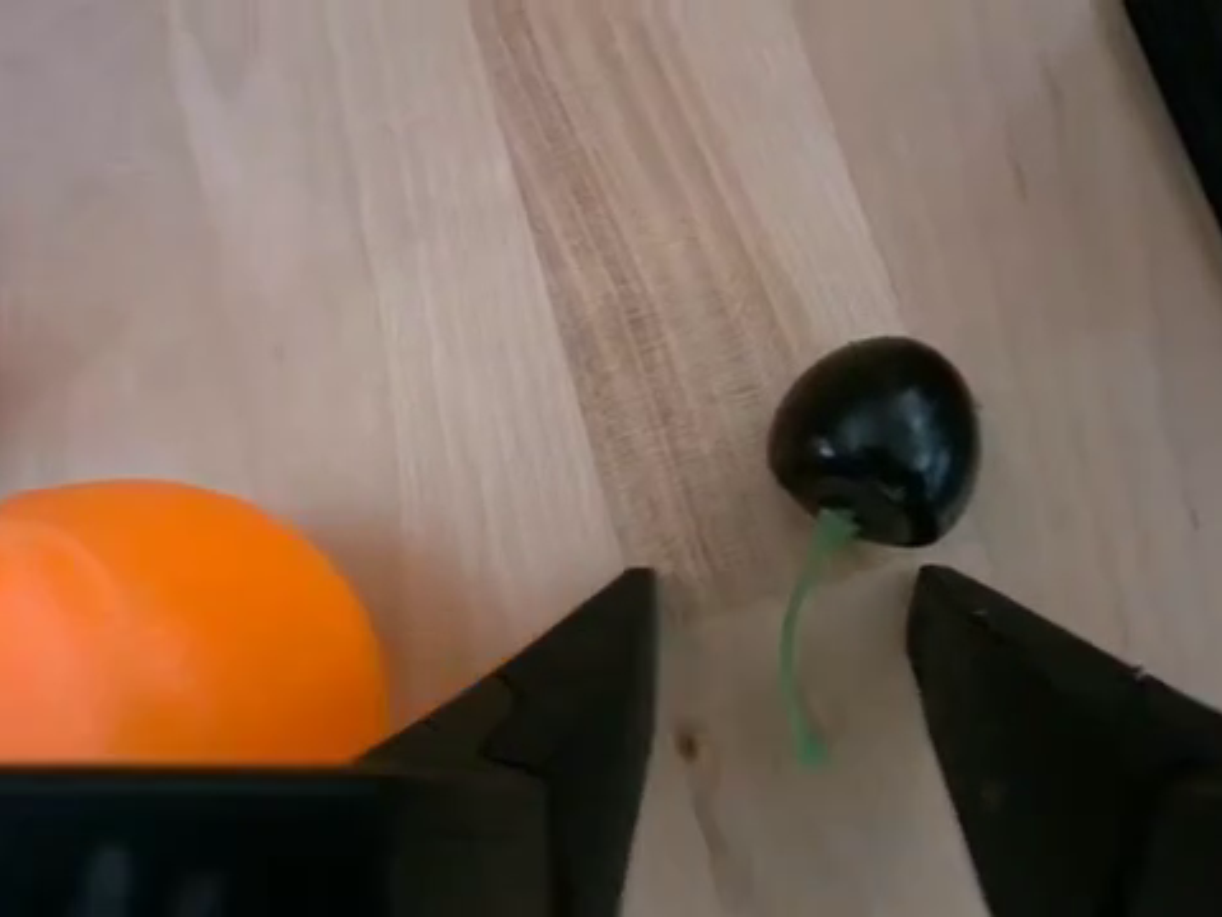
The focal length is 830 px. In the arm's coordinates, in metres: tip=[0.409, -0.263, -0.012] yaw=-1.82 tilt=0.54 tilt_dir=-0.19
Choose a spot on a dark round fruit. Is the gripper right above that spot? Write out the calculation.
Dark round fruit: pixel (874, 434)
Going straight down, the gripper lands at: (768, 610)
Offset right in the image ≈ 0.009 m
Offset up in the image ≈ 0.018 m
Image right, in the arm's axes = (cos(yaw), sin(yaw)) = (cos(-1.82), sin(-1.82)) = (-0.247, -0.969)
Image up, in the arm's axes = (-sin(yaw), cos(yaw)) = (0.969, -0.247)
Move = offset right × image right + offset up × image up = 0.009 × (-0.247, -0.969) + 0.018 × (0.969, -0.247) = (0.015, -0.013) m
Target = tip + move = (0.409, -0.263) + (0.015, -0.013) = (0.424, -0.276) m
Length of the move = √(0.015² + (-0.013)²) = 0.01985 m
Lined up (within 0.02 m)? 0.01985 < 0.02, so yes
